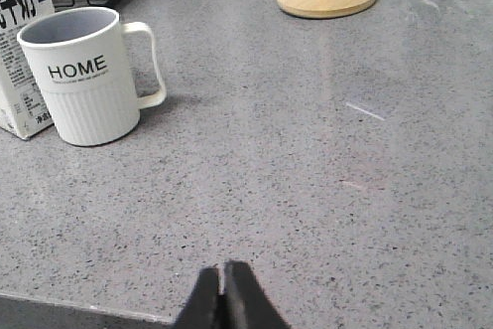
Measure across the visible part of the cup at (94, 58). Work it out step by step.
Physical size ≈ 11.6 cm
Opposite edges: (73, 9), (127, 132)
Apparent size = √((127 − 73)² + (132 − 9)²) = 134 px
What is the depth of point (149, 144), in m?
0.421
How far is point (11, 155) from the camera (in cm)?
43.6
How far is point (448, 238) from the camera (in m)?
0.296
